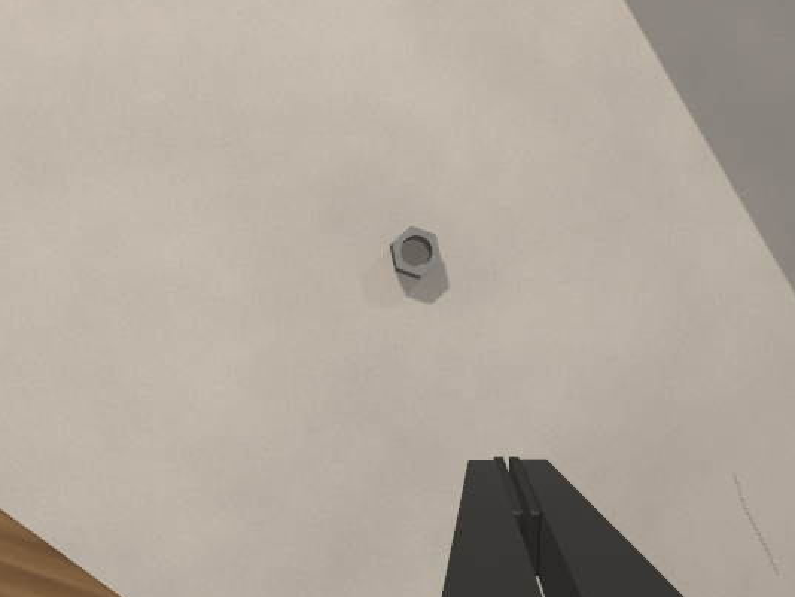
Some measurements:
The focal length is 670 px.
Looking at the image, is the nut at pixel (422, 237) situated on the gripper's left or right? Left.
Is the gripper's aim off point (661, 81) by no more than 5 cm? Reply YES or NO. NO.
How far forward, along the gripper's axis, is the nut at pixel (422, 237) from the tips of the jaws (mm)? Around 43 mm.
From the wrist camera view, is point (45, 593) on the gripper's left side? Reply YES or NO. YES.
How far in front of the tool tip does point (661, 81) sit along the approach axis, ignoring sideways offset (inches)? Around 2.6 in.
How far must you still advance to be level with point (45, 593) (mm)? Around 19 mm.
